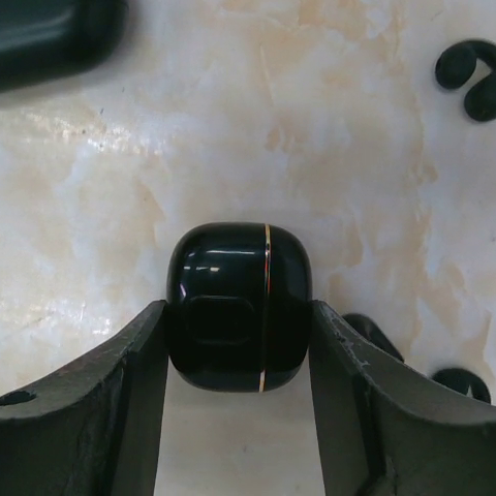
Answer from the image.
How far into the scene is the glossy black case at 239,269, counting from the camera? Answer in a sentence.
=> The z-distance from the camera to the glossy black case at 239,269 is 12.9 centimeters.
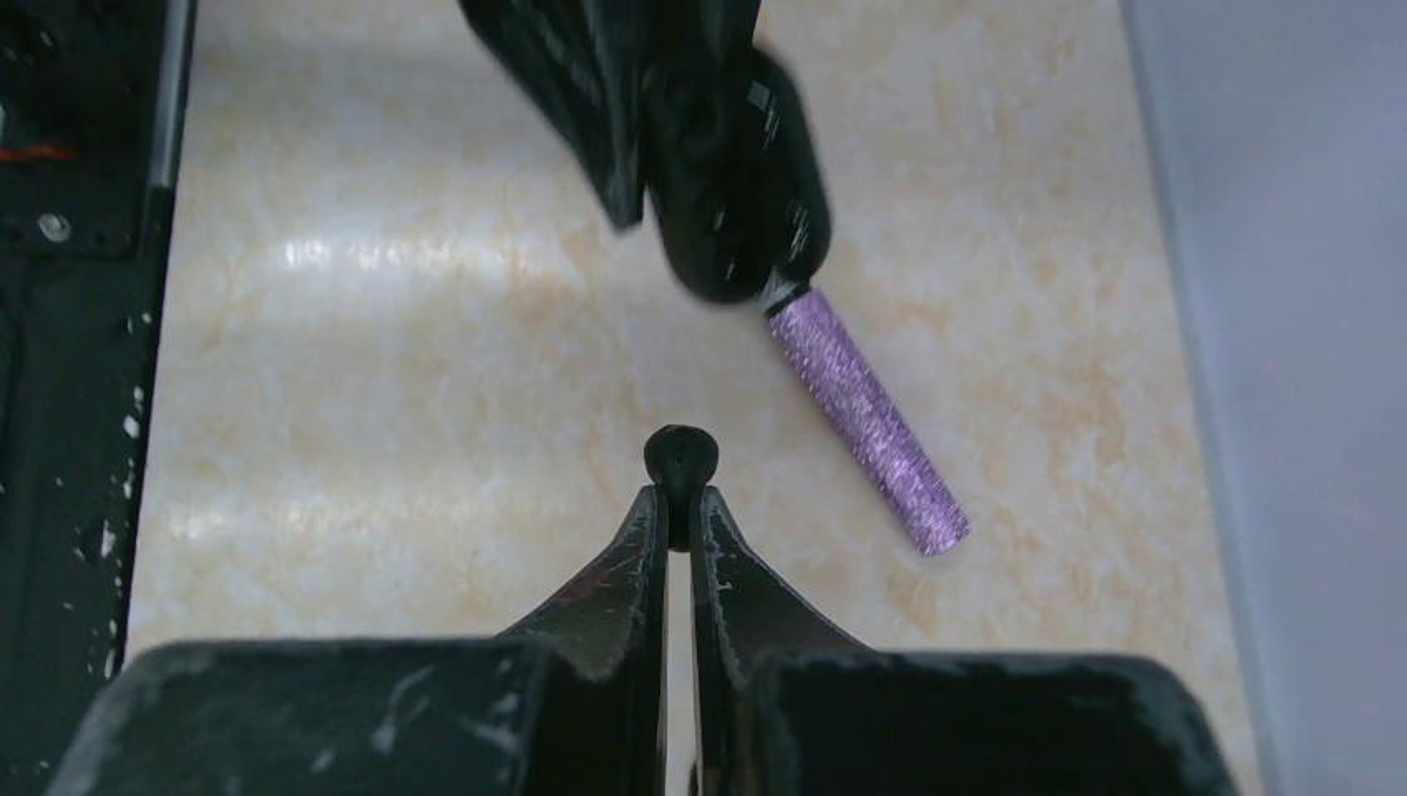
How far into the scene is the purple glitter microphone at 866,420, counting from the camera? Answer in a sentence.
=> The z-distance from the camera to the purple glitter microphone at 866,420 is 44.9 centimeters.
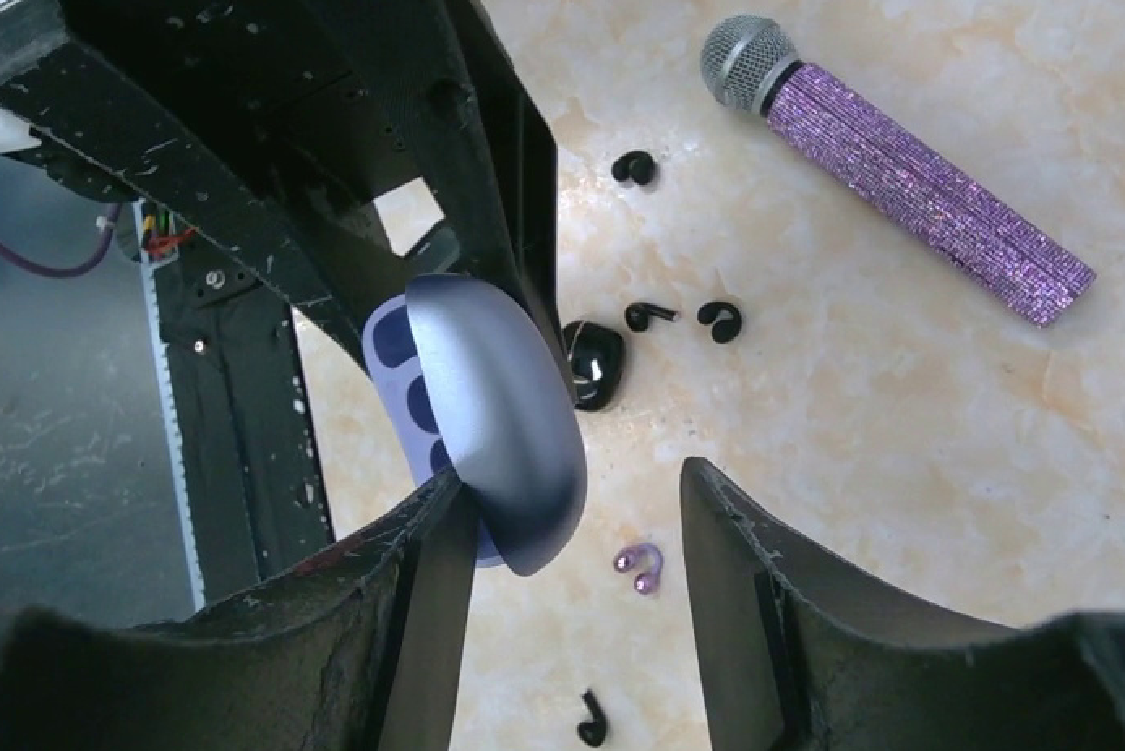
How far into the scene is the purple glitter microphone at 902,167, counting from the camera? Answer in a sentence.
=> The z-distance from the camera to the purple glitter microphone at 902,167 is 35.8 centimeters.
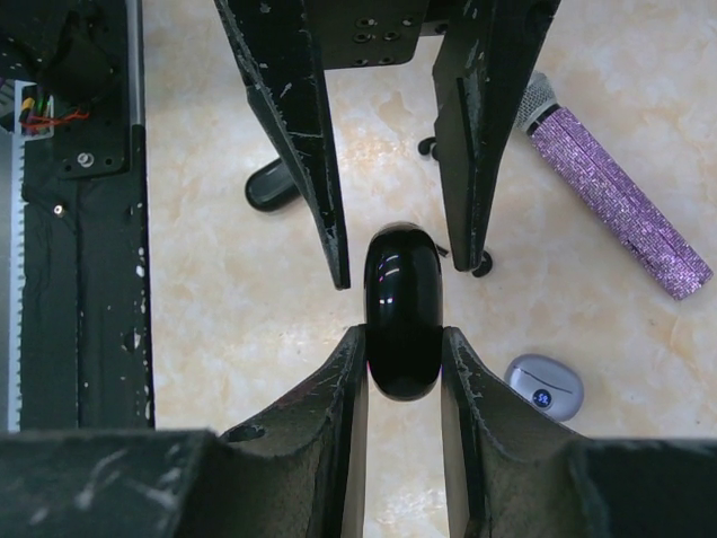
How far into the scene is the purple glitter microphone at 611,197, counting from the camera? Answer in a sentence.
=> The z-distance from the camera to the purple glitter microphone at 611,197 is 39.1 centimeters.
